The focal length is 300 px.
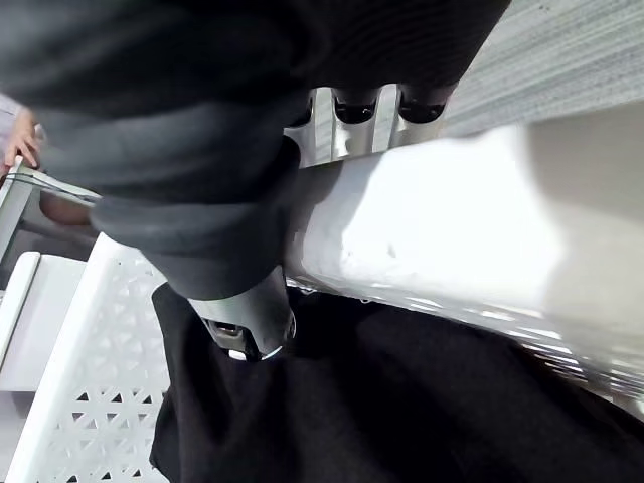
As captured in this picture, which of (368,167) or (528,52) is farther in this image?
(528,52)

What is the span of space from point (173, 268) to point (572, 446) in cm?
9.5

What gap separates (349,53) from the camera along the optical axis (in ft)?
0.189

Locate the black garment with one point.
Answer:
(401,404)

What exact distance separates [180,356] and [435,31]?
0.111m

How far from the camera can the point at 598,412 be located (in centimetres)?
7.1

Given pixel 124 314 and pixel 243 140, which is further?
pixel 124 314

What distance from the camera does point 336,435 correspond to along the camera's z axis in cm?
8.2

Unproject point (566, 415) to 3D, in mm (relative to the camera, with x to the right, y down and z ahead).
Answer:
(59, 38, 71)

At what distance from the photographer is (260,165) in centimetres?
5.5

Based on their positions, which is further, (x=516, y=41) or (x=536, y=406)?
(x=516, y=41)

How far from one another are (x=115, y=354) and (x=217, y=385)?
109mm

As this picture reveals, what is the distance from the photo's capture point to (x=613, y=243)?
4.5 cm

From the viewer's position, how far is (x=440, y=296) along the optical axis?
2.40 inches

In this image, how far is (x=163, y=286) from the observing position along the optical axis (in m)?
0.128

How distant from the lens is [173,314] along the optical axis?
0.113 m

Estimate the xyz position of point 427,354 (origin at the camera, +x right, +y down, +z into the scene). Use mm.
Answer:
(33, 30, 90)
